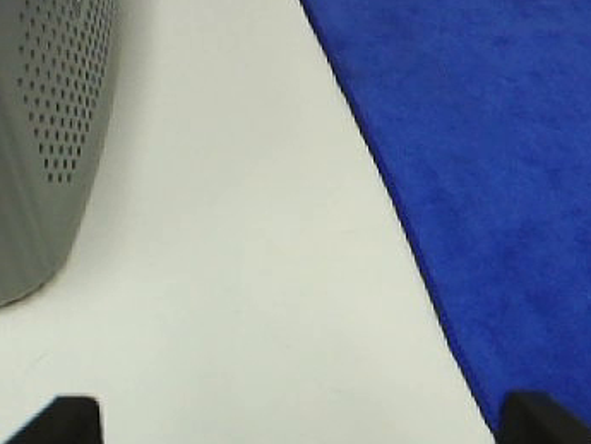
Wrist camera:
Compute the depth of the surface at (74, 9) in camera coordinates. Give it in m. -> 0.465m
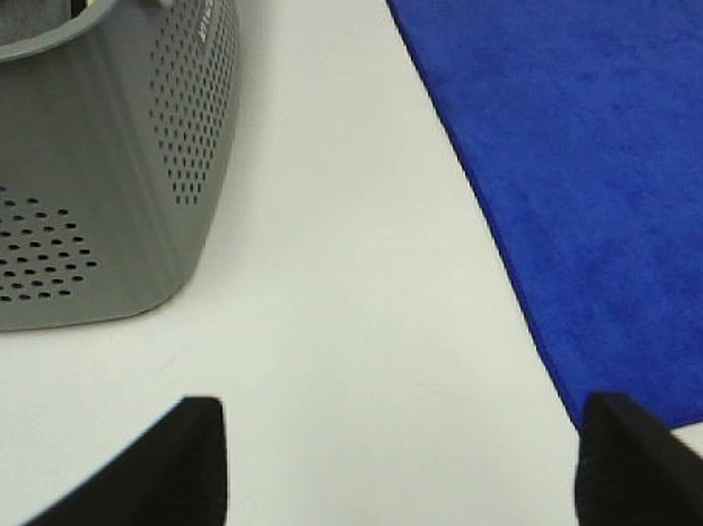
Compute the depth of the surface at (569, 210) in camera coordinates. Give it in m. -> 0.489m
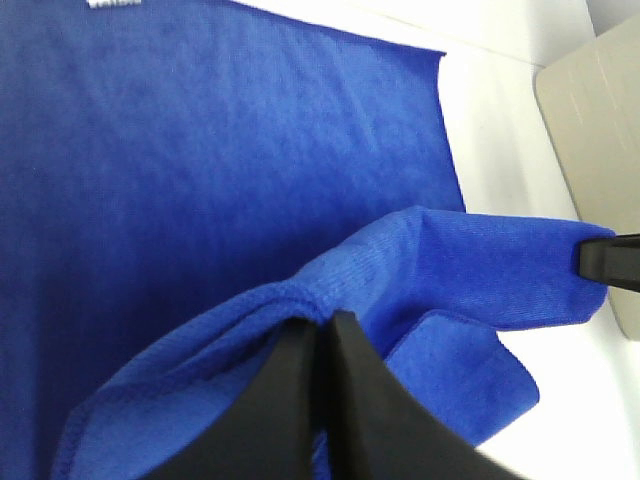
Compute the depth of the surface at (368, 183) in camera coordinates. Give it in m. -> 0.349m
